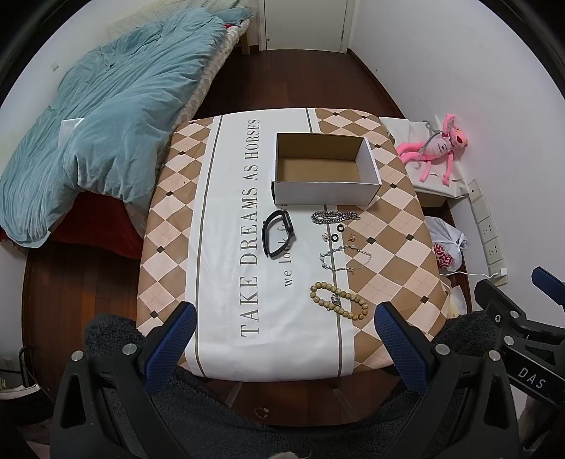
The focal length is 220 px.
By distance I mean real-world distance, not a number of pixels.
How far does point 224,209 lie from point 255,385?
614 mm

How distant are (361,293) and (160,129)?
57.0 cm

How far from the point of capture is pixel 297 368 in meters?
0.295

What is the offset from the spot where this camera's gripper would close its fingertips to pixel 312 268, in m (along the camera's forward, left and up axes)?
(0.221, -0.048, -0.012)

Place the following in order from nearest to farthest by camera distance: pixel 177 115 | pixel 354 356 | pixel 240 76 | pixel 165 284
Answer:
pixel 354 356
pixel 165 284
pixel 177 115
pixel 240 76

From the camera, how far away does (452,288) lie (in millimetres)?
644

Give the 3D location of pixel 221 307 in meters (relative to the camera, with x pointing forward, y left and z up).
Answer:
(0.326, 0.100, -0.108)

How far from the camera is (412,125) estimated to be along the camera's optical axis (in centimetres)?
82.1

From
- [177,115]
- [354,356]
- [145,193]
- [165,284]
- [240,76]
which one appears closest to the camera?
[354,356]

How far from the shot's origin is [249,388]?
62.4cm

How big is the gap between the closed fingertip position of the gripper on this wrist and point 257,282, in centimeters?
21.8

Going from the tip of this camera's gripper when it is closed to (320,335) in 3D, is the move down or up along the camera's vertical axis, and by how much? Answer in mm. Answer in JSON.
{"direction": "down", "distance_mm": 113}

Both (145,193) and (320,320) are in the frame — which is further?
(145,193)

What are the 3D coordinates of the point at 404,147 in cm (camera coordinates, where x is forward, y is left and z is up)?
(76.7, -52.2, 39.9)

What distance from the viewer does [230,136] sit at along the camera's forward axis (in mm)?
468

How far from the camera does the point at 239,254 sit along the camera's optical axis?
359 millimetres

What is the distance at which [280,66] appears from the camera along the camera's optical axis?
144.9cm

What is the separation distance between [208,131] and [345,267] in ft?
1.488

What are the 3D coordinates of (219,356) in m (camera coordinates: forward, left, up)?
(0.297, 0.102, -0.185)

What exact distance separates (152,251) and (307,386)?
0.653m

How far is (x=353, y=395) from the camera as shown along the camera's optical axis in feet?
2.012

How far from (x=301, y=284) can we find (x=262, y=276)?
64 millimetres

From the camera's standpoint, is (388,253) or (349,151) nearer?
(388,253)

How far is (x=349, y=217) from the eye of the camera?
383mm

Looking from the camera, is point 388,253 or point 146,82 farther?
point 146,82

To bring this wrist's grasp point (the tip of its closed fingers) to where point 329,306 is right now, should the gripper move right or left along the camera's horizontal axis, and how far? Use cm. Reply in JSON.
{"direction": "right", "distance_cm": 7.1}

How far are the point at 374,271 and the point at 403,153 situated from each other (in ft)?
2.227
